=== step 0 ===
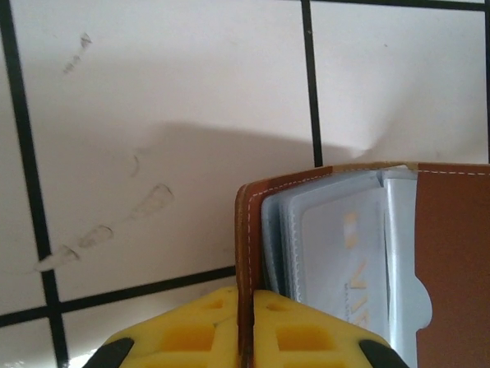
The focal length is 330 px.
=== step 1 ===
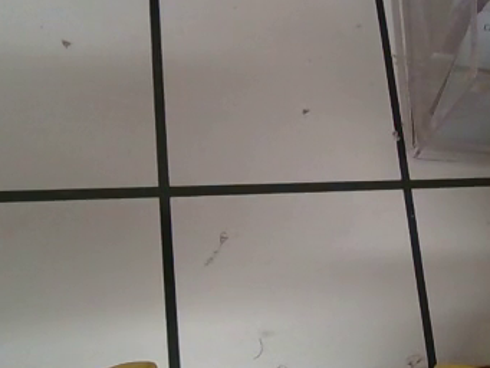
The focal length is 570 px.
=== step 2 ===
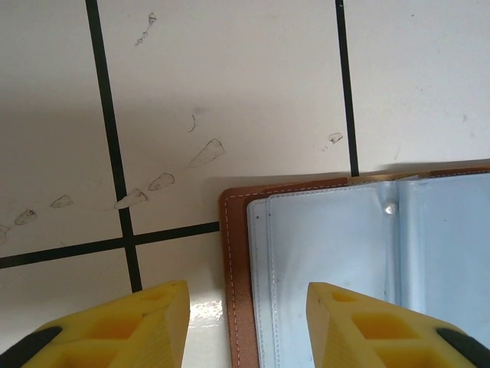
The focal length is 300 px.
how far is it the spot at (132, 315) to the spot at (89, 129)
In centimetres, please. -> 7.2 cm.
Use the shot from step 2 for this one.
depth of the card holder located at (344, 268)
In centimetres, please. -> 13.1 cm.
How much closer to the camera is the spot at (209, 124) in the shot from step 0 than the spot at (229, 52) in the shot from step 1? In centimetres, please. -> 11.3 cm.
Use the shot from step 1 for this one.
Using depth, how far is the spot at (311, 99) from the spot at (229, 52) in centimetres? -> 3.8 cm.
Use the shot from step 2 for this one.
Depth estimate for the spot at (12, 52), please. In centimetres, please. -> 10.4 cm.
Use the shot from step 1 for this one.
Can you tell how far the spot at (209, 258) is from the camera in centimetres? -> 20.6 cm.
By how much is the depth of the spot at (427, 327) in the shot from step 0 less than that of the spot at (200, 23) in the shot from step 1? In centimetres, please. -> 11.5 cm.
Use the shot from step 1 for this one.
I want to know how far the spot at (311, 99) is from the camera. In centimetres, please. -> 23.2 cm.
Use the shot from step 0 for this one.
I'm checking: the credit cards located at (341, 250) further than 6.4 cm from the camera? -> Yes.
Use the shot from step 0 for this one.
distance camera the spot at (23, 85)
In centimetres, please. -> 9.5 cm.
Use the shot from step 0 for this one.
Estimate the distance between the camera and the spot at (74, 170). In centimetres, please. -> 10.1 cm.
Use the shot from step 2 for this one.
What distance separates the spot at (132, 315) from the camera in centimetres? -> 7.0 cm.
